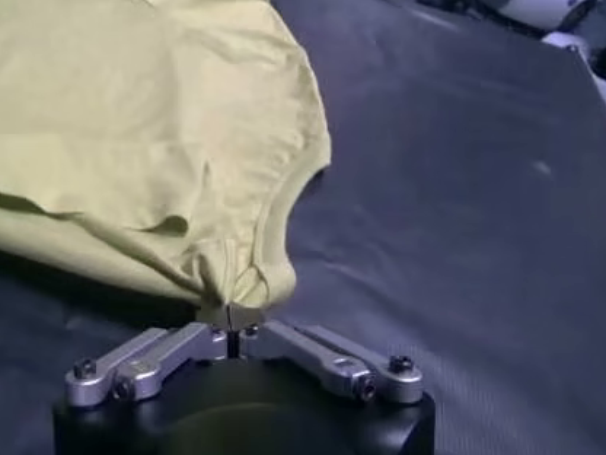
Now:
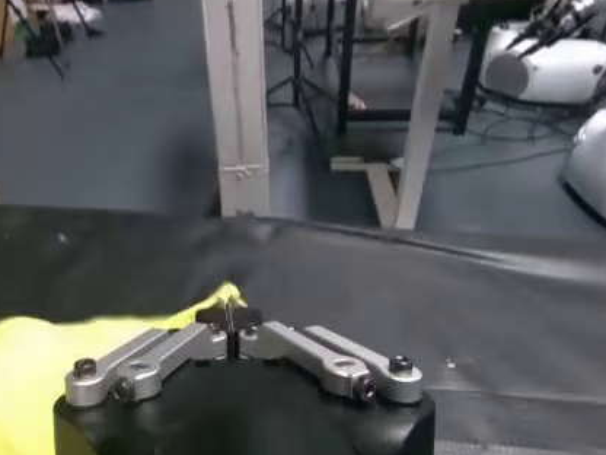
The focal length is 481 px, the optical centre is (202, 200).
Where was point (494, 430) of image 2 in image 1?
[390, 69]
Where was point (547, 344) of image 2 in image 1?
[431, 50]
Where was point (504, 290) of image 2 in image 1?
[420, 26]
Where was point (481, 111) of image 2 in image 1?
[461, 14]
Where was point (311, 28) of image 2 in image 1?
out of view
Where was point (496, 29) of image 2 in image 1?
out of view
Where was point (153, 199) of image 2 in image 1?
hidden
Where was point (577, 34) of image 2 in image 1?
out of view
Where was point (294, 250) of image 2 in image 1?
out of view
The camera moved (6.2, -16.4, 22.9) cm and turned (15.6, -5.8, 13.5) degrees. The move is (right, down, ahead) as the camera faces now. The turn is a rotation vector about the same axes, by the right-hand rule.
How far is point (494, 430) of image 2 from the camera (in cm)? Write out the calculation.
Match in image 1: (390, 69)
Lens distortion: small
Without the rotation = (390, 69) rotated by (-15.6, 5.8, -13.5) degrees = (417, 154)
Disparity in y = 154 - 430 = -276 px
Pixels from centre = 154 - 200 = -46 px
Depth = (focal length * move down - pixels from centre * move ahead) / disparity = (481 * (-16.4) - (-46) * 22.9) / (-276) = (-7888.4 - (-1053.4)) / (-276) = -6835 / (-276) = 24.8 cm
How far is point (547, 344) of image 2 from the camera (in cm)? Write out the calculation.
Match in image 1: (431, 50)
Lens distortion: small
Without the rotation = (431, 50) rotated by (-15.6, 5.8, -13.5) degrees = (451, 127)
Disparity in y = 127 - 344 = -217 px
Pixels from centre = 127 - 200 = -73 px
Depth = (focal length * move down - pixels from centre * move ahead) / disparity = (481 * (-16.4) - (-73) * 22.9) / (-217) = (-7888.4 - (-1671.7)) / (-217) = -6216.7 / (-217) = 28.6 cm
